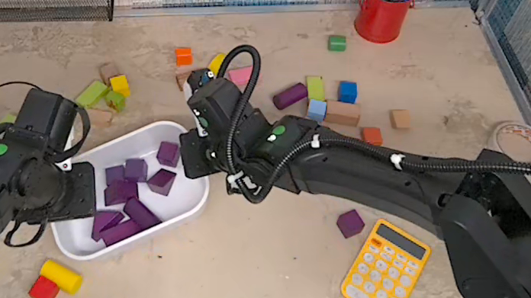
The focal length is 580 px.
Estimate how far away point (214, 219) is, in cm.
93.5
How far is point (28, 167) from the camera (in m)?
0.57
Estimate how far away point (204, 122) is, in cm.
71.2
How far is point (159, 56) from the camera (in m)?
1.16
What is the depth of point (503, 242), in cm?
48.4
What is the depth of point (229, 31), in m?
1.20
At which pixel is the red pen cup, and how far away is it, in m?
(380, 21), 1.168 m
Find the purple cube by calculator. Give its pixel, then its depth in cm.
(350, 226), 90.7 cm
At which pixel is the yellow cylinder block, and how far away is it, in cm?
(72, 282), 85.5 cm
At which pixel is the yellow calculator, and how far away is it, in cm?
(383, 278), 86.2 cm
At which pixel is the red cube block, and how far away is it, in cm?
(44, 291), 85.9 cm
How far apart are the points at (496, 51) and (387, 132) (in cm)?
37.0
